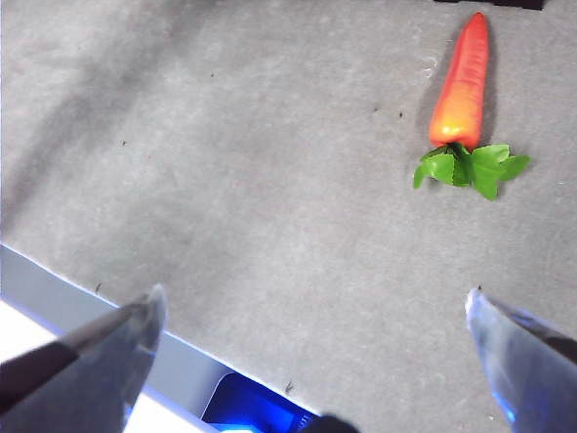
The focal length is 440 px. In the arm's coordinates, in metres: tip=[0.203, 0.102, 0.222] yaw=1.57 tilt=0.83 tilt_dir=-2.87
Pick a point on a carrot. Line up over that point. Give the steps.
Carrot: at (463, 87)
Where the gripper would land: (396, 368)
Gap right in the image ~ 0.069 m
Gap up in the image ~ 0.206 m
Image right, in the arm's axes = (cos(yaw), sin(yaw)) = (cos(1.57), sin(1.57)) = (0.001, 1.000)
Image up, in the arm's axes = (-sin(yaw), cos(yaw)) = (-1.000, 0.001)
Move = gap right * image right + gap up * image up = 0.069 * (0.001, 1.000) + 0.206 * (-1.000, 0.001) = (-0.206, 0.069) m
Target = tip + move = (0.203, 0.102) + (-0.206, 0.069) = (-0.003, 0.171) m
Length of the move = sqrt((-0.206)**2 + 0.069**2) = 0.217 m
Lined up to begin with (within 0.02 m)? 0.217 >= 0.02, so no
